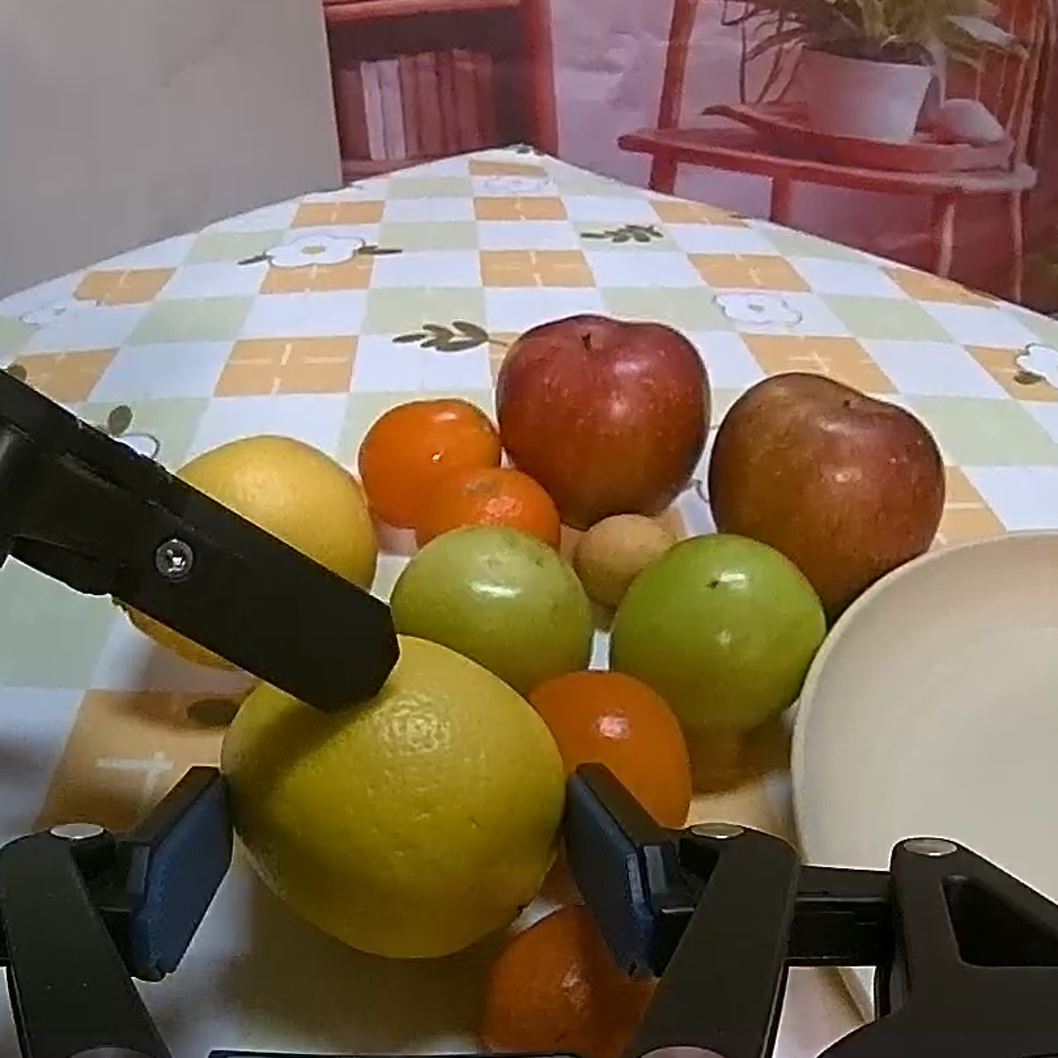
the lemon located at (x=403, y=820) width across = 5 centimeters
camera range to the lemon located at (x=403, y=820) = 13 centimeters
